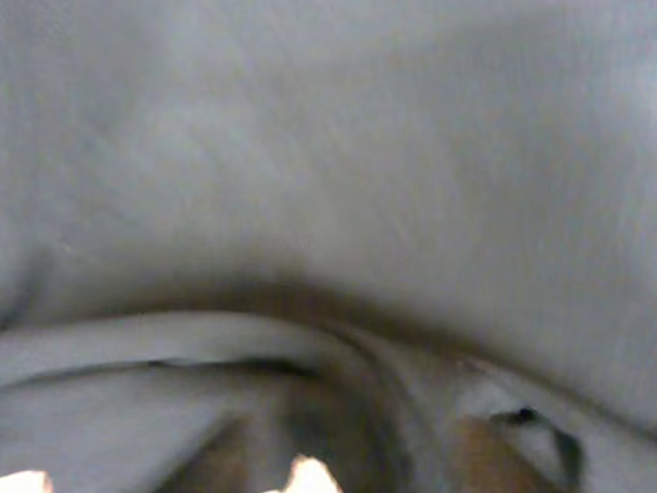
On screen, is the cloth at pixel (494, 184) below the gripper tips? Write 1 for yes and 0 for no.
0.
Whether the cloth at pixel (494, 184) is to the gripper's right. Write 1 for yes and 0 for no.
1
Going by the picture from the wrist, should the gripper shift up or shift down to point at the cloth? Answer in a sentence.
Head up to aim at the cloth.
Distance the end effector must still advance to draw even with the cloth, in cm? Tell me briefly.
Close to 10.4 cm.
